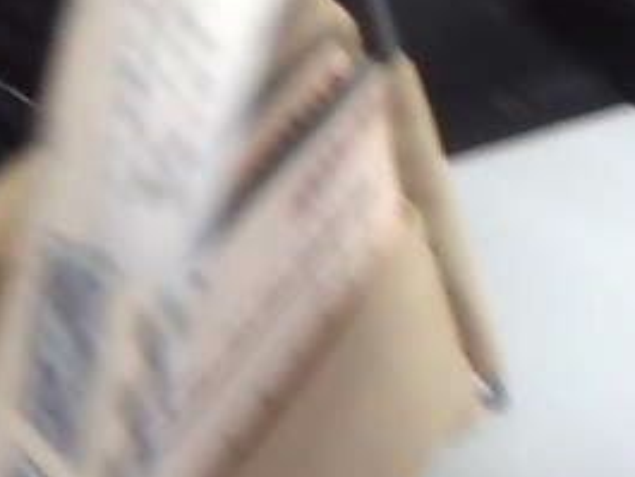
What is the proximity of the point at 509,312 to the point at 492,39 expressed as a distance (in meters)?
0.16

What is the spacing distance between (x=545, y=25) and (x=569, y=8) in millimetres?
15

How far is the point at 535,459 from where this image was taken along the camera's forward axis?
33.0 cm

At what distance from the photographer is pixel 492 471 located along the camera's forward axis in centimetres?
32.6

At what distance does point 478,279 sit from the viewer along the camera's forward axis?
0.38m

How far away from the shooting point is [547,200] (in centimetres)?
41.7

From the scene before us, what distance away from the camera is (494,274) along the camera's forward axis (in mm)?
386

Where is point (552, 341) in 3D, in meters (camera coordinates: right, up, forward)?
(0.079, -0.035, 0.365)

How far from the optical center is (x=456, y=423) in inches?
12.93

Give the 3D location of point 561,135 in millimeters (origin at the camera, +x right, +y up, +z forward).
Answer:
(101, 43, 447)

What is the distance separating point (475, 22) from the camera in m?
0.50

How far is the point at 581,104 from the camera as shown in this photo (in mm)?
458

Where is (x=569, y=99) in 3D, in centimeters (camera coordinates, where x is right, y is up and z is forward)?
(10.7, 5.9, 46.1)

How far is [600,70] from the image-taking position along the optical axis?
0.47 m
